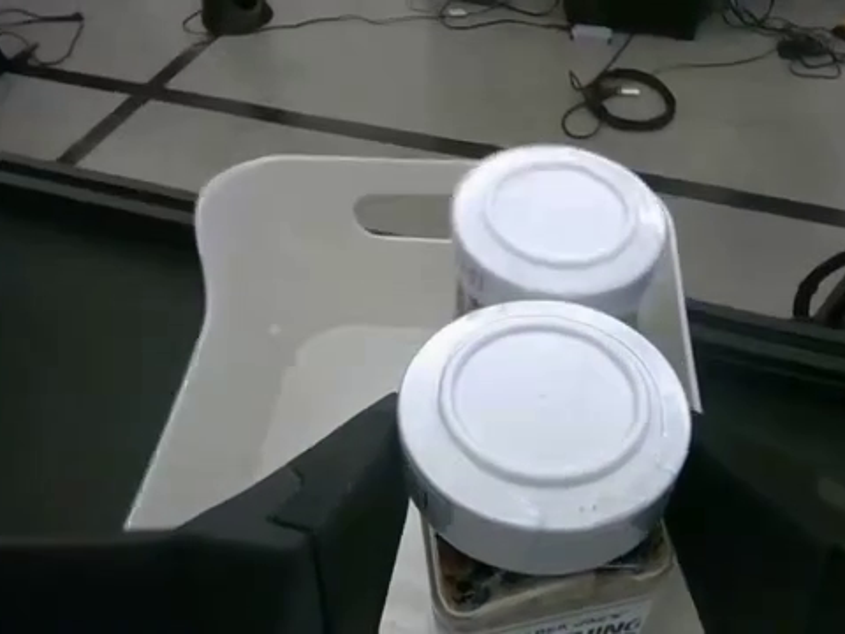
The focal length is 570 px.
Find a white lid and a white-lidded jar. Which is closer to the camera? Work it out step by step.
White lid: at (544, 423), depth ≈ 8.9 cm
White-lidded jar: at (560, 219), depth ≈ 12.2 cm
Compare the depths: 8.9 < 12.2
Closer to the camera: white lid
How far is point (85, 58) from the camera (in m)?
1.95
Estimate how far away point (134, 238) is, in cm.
27.1
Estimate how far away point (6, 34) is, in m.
2.05
